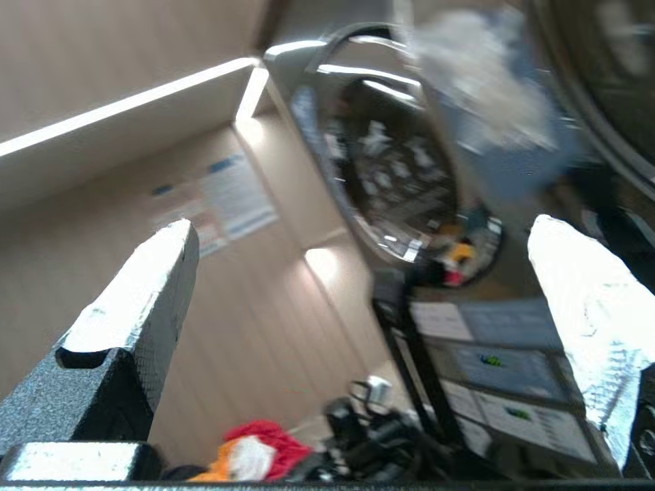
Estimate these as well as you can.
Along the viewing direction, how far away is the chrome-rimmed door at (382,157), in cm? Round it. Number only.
95

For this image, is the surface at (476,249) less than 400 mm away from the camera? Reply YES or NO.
NO

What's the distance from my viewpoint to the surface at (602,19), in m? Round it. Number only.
0.50

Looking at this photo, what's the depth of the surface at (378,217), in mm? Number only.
1064

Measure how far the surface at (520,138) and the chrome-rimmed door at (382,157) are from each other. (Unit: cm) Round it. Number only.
35

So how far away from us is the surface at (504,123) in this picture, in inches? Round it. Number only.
26

